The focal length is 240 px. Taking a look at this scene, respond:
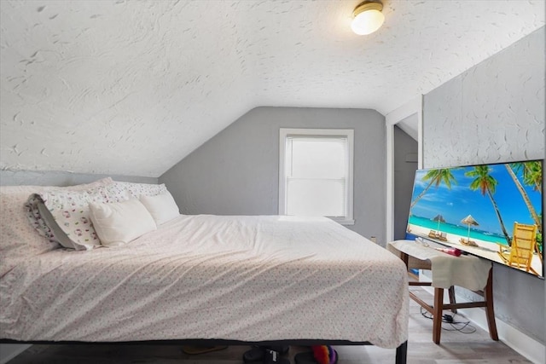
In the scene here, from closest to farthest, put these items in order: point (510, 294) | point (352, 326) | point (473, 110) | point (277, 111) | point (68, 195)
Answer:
point (352, 326) < point (68, 195) < point (510, 294) < point (473, 110) < point (277, 111)

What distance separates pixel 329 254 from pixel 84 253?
134cm

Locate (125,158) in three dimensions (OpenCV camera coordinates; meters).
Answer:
(-1.49, -0.24, 2.44)

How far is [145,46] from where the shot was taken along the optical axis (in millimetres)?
1436

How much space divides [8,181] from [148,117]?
3.22ft

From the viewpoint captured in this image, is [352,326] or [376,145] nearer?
[352,326]

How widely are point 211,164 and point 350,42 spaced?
241cm

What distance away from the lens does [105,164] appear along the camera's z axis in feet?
7.49

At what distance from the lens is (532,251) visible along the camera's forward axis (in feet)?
4.96

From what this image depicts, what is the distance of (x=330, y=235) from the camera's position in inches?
73.7

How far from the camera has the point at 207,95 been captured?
7.86ft

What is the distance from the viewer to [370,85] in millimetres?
2848

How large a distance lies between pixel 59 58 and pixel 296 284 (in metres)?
1.62

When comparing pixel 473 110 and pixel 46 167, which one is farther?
pixel 473 110

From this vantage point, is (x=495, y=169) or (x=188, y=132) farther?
(x=188, y=132)

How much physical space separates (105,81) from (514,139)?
2815 millimetres

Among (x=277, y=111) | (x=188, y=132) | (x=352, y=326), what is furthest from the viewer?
(x=277, y=111)

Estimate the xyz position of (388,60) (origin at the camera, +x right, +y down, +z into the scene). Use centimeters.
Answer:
(110, -116, 230)

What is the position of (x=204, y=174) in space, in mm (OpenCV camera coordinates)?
(-1024, -114, 3600)

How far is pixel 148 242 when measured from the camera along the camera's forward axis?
5.14ft

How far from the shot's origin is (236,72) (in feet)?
7.61

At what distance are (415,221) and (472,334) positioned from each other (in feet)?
3.28

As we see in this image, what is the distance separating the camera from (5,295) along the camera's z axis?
45.4 inches
